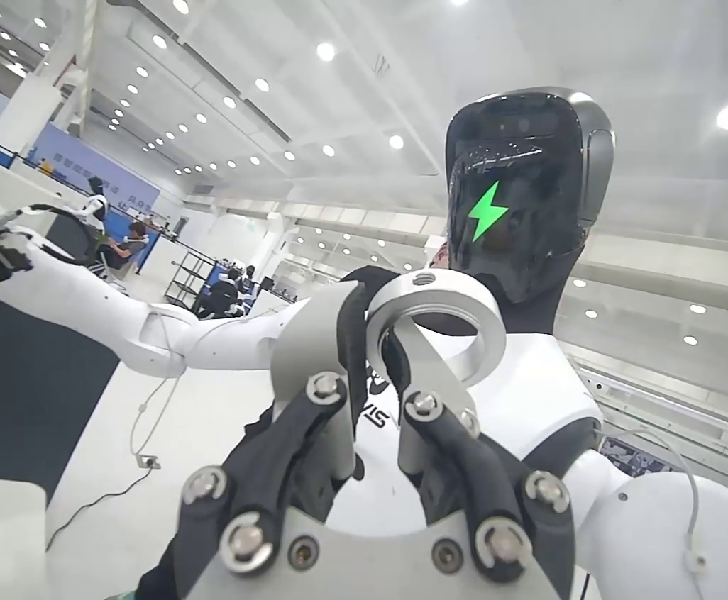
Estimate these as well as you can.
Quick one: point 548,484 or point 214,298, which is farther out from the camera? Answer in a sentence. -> Checking point 214,298 against point 548,484, the farther from the camera turns out to be point 214,298.
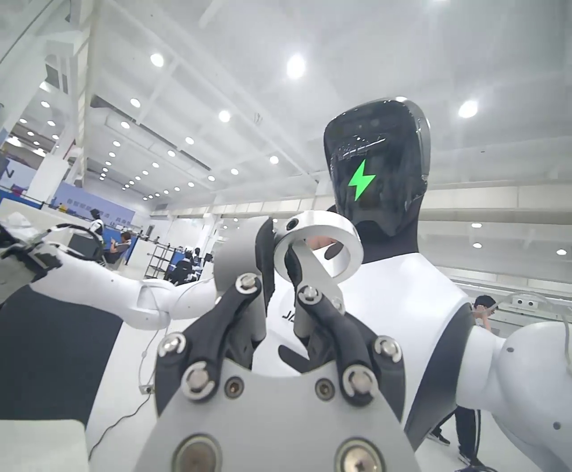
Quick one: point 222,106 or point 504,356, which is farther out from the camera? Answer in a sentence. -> Checking point 504,356 against point 222,106, the farther from the camera turns out to be point 222,106.
